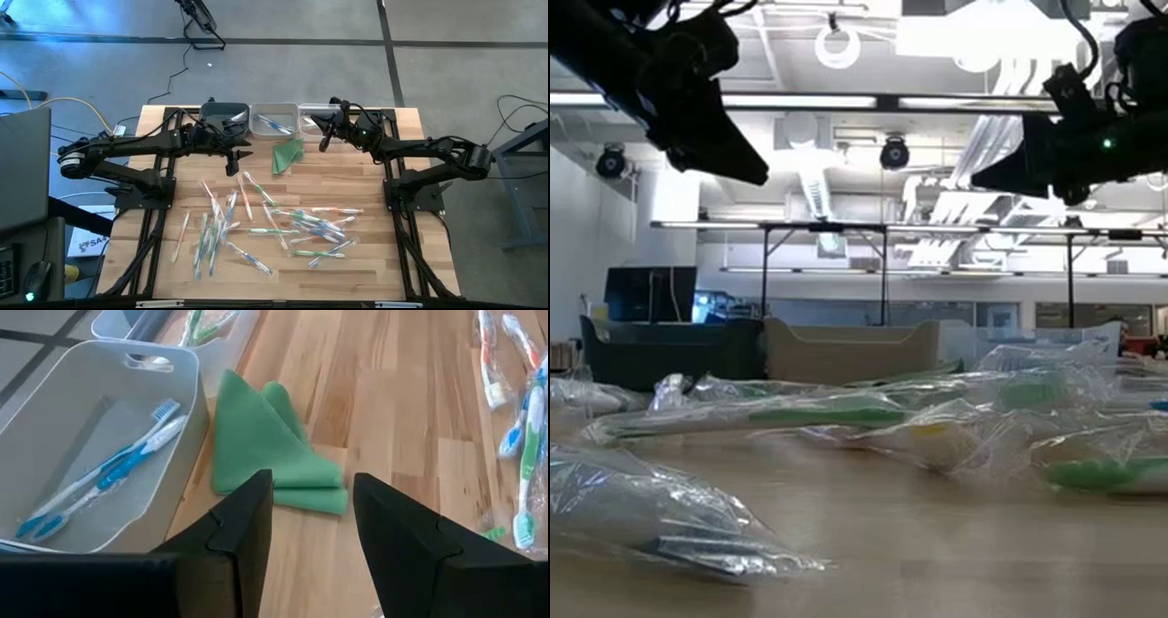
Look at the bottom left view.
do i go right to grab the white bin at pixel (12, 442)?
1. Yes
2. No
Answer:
2.
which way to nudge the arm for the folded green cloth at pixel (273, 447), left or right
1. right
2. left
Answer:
2.
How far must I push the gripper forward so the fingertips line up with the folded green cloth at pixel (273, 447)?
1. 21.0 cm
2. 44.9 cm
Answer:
1.
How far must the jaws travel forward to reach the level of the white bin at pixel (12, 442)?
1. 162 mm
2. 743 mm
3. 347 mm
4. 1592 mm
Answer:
1.
